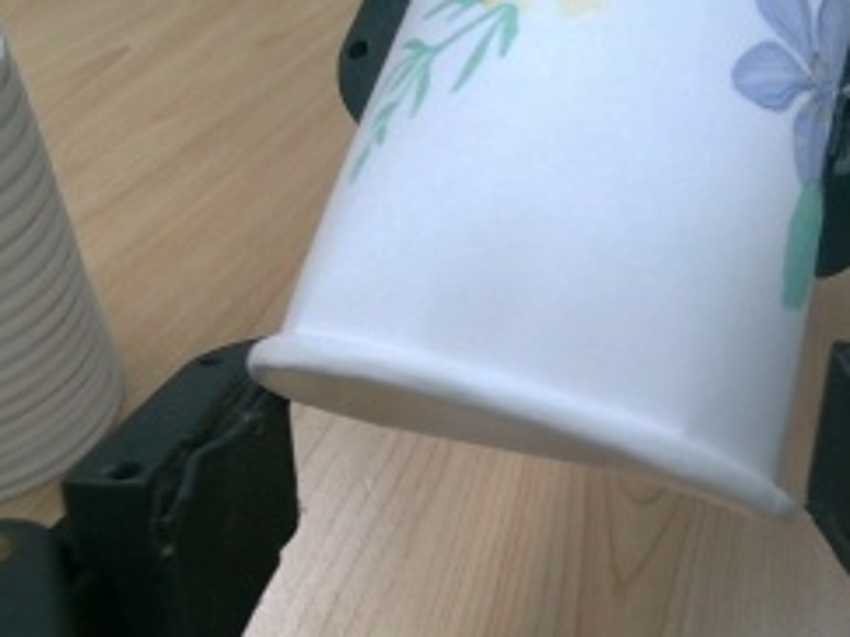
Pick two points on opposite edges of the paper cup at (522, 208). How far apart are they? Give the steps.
Real size: about 5.7 cm
Opposite edges: (338, 184), (814, 246)
Size in the image = sqrt((814 - 338)^2 + (246 - 184)^2) = 480 px
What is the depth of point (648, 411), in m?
0.08
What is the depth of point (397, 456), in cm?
22.0
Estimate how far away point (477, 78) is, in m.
0.09
